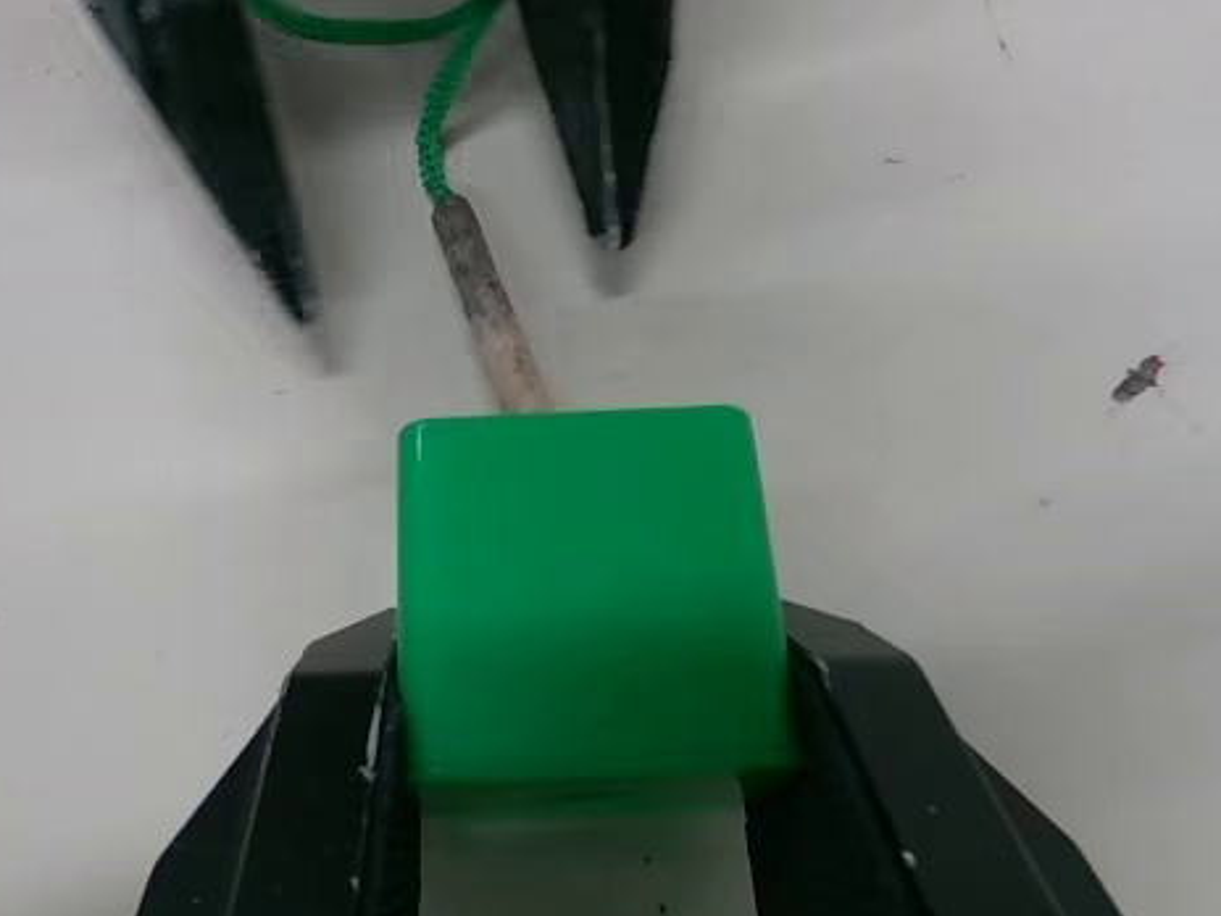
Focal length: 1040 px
Question: Would the lime green block go between two walls 0.06 metres apart?
Options: Yes | No
Answer: Yes

